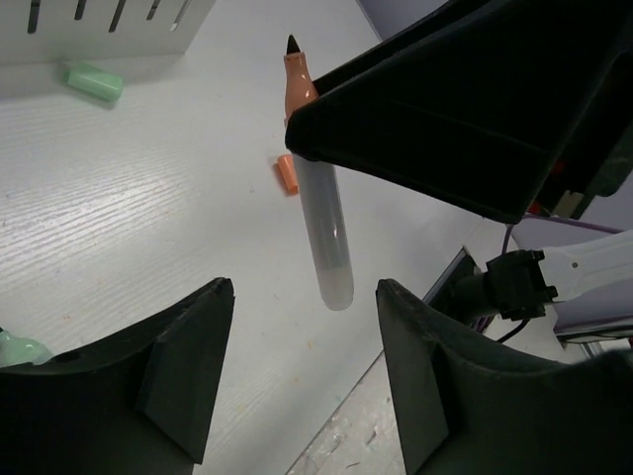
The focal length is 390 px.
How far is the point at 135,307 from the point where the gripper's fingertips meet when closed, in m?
0.21

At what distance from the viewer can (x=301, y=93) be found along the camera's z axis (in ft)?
0.41

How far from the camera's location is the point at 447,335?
3.44 inches

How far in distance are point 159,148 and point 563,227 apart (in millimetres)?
724

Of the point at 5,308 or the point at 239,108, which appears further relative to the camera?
the point at 239,108

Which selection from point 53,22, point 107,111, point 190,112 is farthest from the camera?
point 190,112

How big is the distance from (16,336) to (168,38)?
29.8 centimetres

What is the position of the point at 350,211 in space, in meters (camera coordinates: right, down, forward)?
(0.041, -0.042, 0.510)

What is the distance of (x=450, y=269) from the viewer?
0.61 meters

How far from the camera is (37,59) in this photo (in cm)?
31.2

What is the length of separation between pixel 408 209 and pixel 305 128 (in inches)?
19.59

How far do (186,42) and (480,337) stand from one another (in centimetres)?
42.9

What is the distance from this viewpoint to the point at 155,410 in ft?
0.27

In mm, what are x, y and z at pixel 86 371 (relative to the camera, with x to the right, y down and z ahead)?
(-37, 20, 61)

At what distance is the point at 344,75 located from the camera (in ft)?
0.45

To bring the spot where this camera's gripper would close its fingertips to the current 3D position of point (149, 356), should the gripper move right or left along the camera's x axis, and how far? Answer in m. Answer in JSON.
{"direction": "left", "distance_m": 0.030}

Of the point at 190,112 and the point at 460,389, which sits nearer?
the point at 460,389

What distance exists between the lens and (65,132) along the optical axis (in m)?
0.31

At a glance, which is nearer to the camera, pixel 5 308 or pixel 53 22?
pixel 5 308

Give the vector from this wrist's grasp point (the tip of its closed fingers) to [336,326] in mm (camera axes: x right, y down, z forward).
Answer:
(25, 76, 281)

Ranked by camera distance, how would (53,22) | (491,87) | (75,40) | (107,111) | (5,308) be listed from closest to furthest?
(491,87)
(5,308)
(53,22)
(75,40)
(107,111)

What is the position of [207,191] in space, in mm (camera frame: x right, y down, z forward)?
(-110, -51, 381)

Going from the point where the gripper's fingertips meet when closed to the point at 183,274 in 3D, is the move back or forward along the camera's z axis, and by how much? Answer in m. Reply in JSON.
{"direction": "forward", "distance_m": 0.188}

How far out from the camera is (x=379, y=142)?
0.385 ft

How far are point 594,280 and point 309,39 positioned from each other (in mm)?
501

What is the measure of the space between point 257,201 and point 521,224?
0.60m

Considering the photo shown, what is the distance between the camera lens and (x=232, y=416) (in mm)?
324
